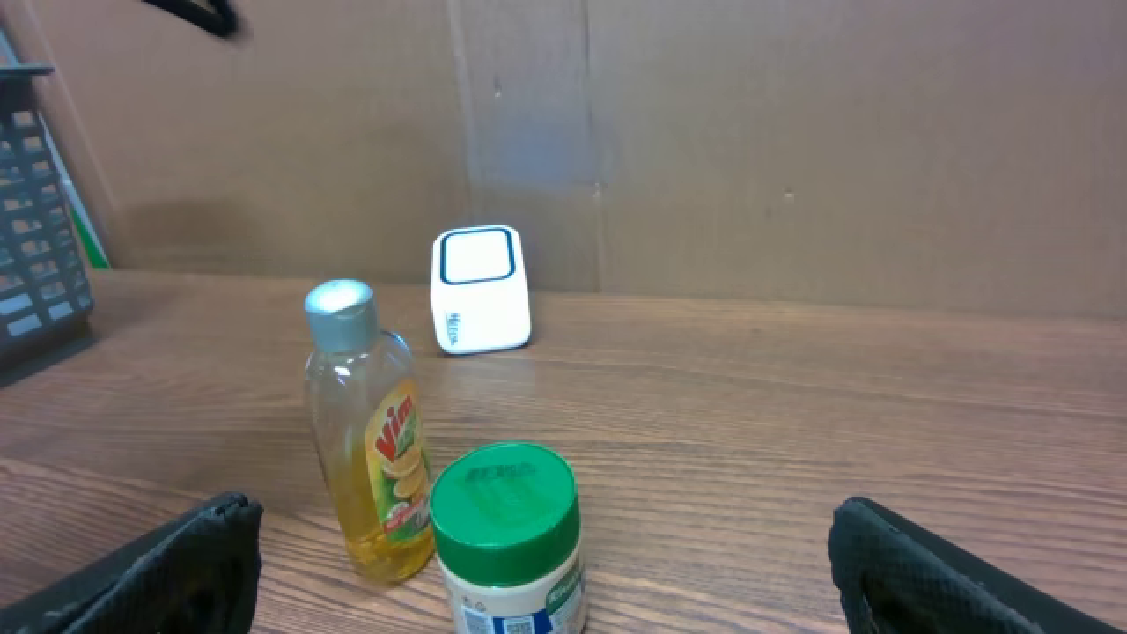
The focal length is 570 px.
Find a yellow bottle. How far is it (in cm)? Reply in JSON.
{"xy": [361, 395], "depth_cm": 26.8}
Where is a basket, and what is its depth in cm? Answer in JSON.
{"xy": [44, 287], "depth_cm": 56.5}
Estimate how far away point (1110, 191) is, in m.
0.477
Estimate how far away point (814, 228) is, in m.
0.561
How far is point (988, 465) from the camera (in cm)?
36.1
